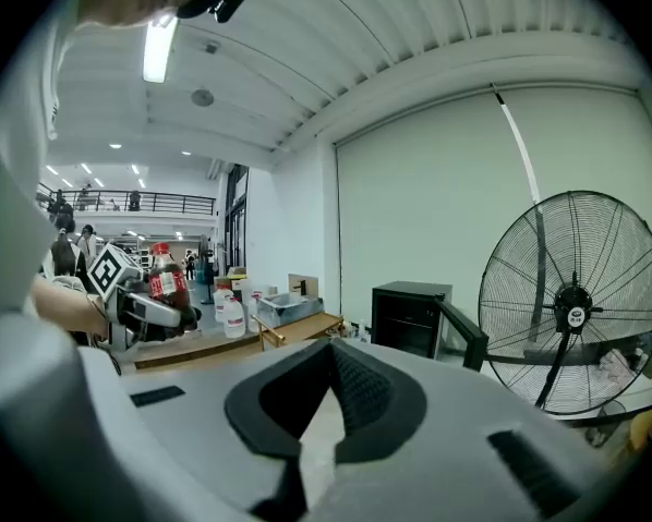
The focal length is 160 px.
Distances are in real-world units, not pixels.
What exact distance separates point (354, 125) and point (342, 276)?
1744mm

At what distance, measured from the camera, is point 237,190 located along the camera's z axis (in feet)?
16.831

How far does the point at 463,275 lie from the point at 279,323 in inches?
60.33

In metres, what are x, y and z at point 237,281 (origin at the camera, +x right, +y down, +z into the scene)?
(-1.952, 0.458, 3.352)

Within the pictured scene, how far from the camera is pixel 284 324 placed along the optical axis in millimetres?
1360

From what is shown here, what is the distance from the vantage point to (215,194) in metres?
6.479

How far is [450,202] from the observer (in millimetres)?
1058

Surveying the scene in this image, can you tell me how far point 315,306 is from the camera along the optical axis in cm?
165.3

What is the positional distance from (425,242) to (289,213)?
172.5 cm

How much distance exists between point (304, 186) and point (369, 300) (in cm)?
154.9

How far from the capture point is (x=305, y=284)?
190.4 cm

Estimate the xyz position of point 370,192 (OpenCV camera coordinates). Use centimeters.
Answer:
(44.8, -69.7, 156.5)

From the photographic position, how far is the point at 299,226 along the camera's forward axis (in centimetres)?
204.5

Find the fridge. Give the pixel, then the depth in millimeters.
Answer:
[409, 317], 862 millimeters

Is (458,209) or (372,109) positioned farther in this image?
(372,109)

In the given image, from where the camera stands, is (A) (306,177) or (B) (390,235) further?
(A) (306,177)

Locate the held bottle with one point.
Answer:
(165,284)

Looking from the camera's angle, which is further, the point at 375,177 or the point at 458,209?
the point at 375,177

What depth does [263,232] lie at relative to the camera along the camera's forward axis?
9.227 ft
